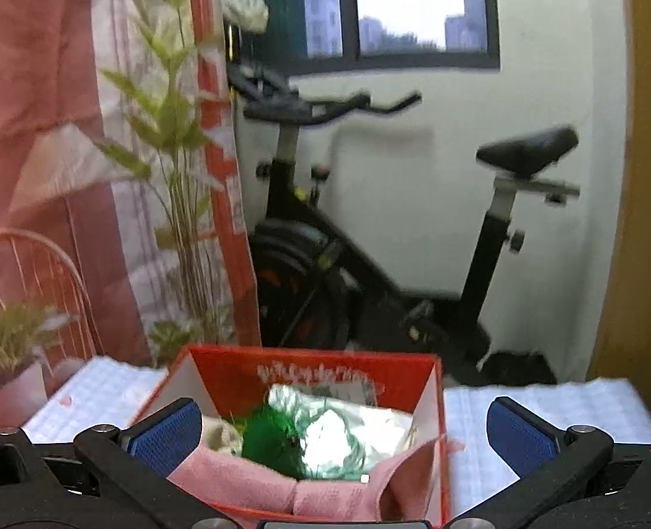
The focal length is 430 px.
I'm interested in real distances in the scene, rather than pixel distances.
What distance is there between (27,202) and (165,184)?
0.369 meters

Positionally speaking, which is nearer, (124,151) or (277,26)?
(124,151)

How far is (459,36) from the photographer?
1425mm

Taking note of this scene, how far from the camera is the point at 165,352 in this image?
1046mm

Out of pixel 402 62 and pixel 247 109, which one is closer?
pixel 247 109

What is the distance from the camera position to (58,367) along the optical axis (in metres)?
0.742

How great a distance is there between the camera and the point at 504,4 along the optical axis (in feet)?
4.045

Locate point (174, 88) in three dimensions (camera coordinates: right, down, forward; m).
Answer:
(-0.362, -0.425, 0.952)

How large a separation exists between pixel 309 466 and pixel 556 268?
1.249m

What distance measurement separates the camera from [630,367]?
64.3 centimetres

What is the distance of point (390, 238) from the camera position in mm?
1580

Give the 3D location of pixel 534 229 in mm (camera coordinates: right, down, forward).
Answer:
(688, -125, 1335)

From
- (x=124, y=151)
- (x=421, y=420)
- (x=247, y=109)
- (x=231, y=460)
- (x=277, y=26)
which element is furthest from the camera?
(x=277, y=26)

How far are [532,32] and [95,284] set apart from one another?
1.489m

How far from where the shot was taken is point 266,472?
39.7 cm

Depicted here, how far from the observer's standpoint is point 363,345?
1400 mm

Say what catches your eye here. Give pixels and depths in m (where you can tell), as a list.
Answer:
- pink towel (271,487): 0.383 m
- beige cloth (221,431): 0.459 m
- light checked cloth (475,426): 0.565 m
- red cardboard box (427,387)

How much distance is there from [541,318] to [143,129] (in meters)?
1.391
